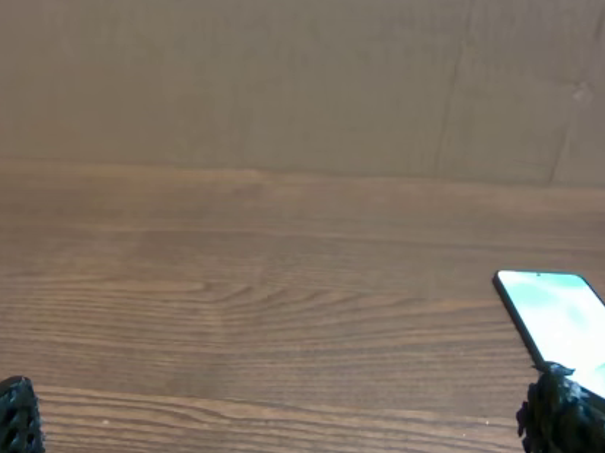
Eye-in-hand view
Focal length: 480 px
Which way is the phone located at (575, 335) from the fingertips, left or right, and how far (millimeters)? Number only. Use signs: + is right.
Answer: 226
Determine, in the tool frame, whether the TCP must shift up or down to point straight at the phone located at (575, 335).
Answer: down
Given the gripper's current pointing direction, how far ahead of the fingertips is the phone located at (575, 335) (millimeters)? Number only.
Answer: 209
